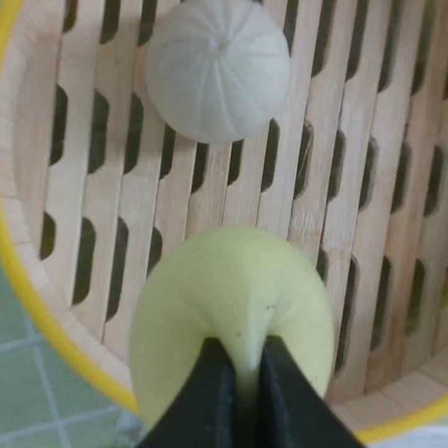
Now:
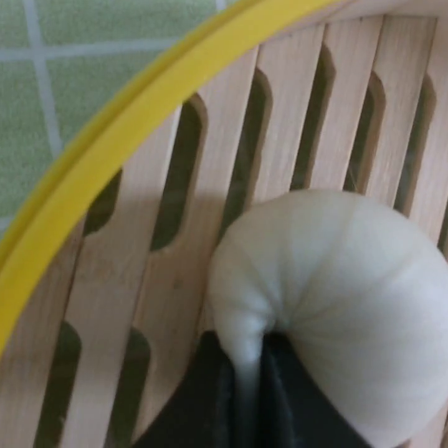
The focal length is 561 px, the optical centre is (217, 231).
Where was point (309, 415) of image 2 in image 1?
on the gripper
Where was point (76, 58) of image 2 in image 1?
out of view
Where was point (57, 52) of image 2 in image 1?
out of view
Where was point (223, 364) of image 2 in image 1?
on the gripper
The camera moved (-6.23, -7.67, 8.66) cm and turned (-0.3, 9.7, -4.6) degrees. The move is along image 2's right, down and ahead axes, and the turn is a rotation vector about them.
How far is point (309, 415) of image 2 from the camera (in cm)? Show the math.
Match in image 1: it moves with the camera, so can't triangulate
Estimated depth ≈ 8.4 cm
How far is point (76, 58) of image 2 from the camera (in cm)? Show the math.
Match in image 1: out of view, so can't triangulate
Estimated depth ≈ 13.0 cm
